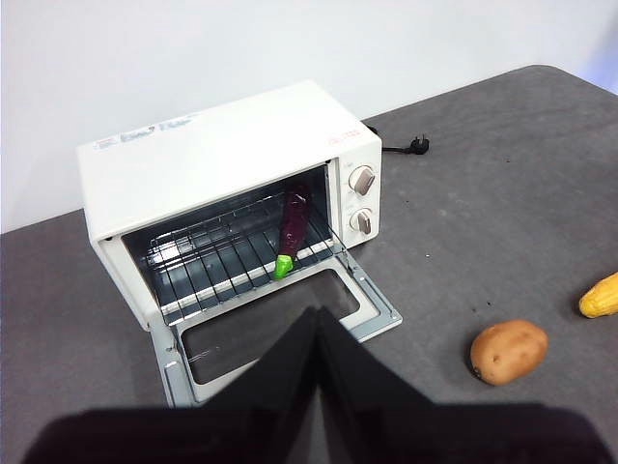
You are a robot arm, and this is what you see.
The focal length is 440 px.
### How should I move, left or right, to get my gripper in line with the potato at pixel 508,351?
Right.

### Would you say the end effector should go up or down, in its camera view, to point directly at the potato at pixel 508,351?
Down.

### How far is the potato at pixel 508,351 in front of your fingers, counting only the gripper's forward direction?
31.1 centimeters.

